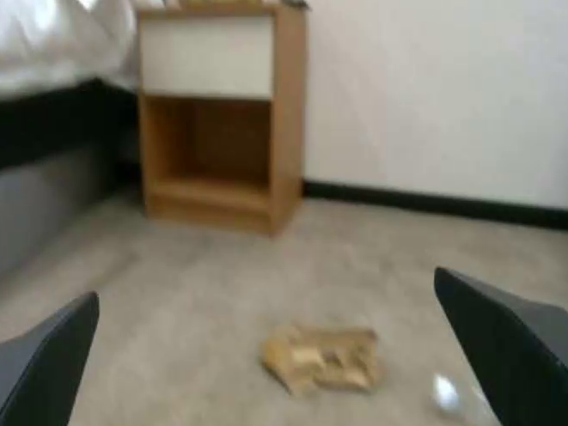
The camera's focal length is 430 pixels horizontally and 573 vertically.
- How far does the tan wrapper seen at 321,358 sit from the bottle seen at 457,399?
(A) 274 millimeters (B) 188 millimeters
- (B) 188 millimeters
